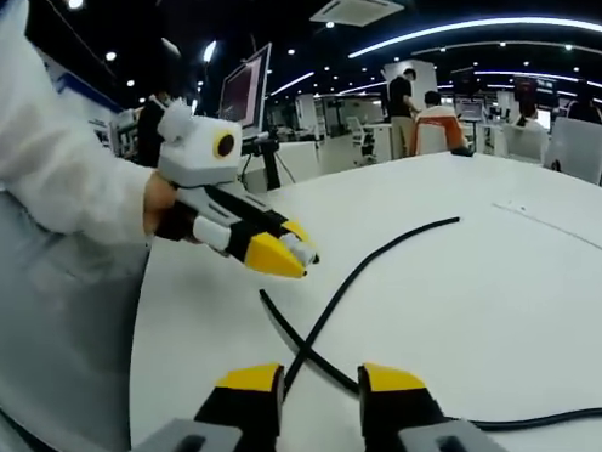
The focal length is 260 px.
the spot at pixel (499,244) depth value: 9.8in
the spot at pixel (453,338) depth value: 6.0in
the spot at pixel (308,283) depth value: 10.2in
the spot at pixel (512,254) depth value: 8.9in
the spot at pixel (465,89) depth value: 102.9in
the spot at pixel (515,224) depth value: 11.3in
